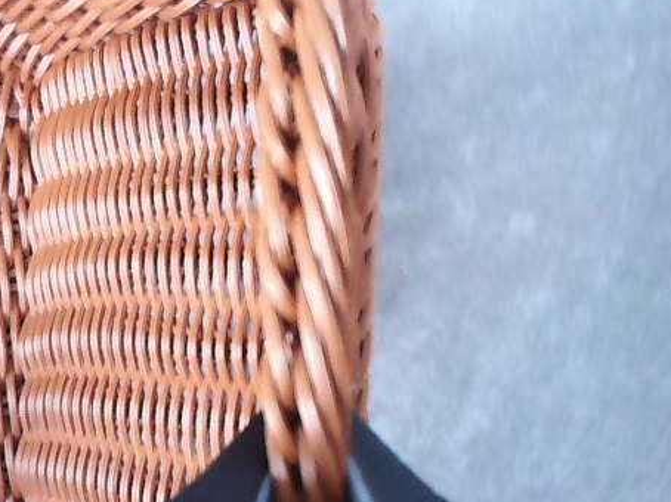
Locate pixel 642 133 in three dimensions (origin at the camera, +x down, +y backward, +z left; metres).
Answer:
(-0.048, -0.284, -0.126)

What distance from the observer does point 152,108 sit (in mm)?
219

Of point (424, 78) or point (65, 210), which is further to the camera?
point (424, 78)

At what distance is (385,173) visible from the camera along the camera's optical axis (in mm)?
322

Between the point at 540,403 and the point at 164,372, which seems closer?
the point at 164,372

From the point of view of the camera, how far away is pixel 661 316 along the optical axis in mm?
258

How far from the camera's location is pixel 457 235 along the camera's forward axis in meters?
0.299

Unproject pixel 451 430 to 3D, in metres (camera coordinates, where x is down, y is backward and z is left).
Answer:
(0.074, -0.273, -0.048)

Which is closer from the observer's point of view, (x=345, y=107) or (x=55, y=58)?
(x=345, y=107)

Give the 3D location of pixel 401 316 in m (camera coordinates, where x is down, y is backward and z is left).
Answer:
(0.029, -0.296, -0.029)

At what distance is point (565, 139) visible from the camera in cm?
29.5

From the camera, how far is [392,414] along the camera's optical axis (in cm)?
28.4

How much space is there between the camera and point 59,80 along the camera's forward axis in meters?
0.247

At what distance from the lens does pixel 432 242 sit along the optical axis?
0.302 meters

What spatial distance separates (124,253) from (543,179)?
0.178m

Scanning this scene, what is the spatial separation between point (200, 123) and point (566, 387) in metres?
0.171

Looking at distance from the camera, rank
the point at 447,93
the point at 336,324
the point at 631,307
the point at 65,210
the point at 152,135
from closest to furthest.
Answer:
the point at 336,324
the point at 152,135
the point at 65,210
the point at 631,307
the point at 447,93

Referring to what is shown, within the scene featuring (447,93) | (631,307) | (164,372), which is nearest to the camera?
(164,372)

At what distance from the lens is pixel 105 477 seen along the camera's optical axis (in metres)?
0.205

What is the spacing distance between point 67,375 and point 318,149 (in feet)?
0.539

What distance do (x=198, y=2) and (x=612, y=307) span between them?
189mm

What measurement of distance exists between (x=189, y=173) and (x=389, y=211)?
13.0 cm

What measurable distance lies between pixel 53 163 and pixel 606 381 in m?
0.224
